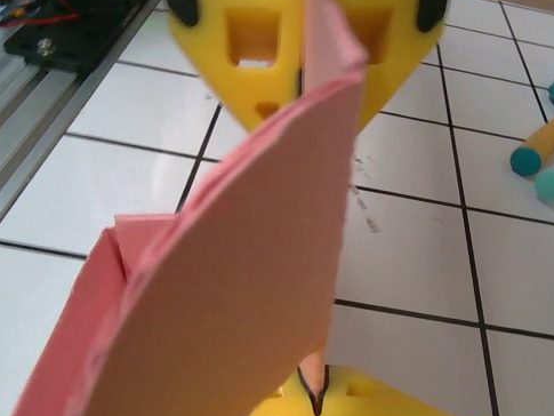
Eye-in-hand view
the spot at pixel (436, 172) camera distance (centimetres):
35
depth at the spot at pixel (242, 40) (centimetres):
10
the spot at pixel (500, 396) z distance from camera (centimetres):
24
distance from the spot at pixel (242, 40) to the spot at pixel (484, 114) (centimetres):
38
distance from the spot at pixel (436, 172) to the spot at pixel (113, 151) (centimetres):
24
